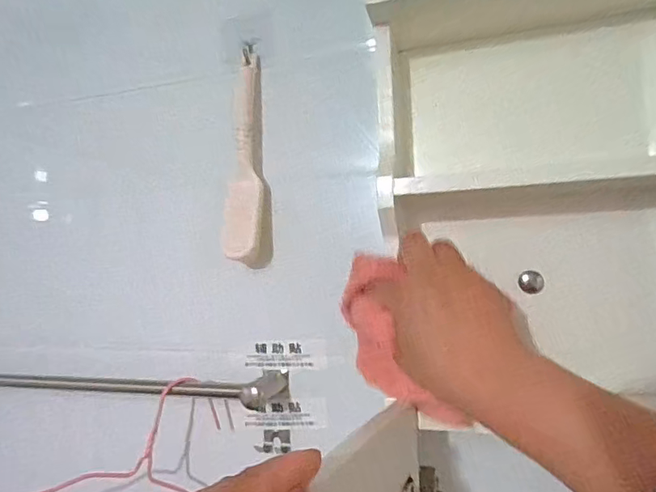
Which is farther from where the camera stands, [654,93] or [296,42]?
[296,42]

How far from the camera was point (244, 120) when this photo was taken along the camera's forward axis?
1.652 ft

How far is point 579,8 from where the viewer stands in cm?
45.8

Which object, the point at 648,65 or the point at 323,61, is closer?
the point at 648,65

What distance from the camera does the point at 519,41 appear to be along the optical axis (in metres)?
0.49

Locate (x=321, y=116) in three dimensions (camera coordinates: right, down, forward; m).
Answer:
(-0.007, -0.132, 0.513)

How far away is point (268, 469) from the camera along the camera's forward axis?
18.7 centimetres

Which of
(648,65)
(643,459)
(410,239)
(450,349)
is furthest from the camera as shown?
(648,65)

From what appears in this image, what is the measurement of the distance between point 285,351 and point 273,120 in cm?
24.1

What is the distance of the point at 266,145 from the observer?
1.733ft

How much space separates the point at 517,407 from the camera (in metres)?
0.28

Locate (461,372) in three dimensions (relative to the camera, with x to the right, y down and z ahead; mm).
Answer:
(79, 75, 307)

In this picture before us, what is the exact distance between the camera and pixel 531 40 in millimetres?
489

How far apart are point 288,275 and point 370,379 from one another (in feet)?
0.52

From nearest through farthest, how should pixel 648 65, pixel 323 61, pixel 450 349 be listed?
pixel 450 349, pixel 648 65, pixel 323 61

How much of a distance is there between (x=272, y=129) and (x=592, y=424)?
1.277ft

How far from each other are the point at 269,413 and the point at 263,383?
0.106ft

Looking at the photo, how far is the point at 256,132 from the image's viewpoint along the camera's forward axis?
51.1 cm

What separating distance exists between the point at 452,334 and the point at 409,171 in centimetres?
20.4

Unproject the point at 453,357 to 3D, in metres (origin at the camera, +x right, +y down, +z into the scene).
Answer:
(0.075, 0.067, 0.311)

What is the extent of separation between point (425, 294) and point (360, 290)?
0.275 ft

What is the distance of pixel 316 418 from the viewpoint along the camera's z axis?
1.641 ft

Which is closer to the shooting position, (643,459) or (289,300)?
(643,459)
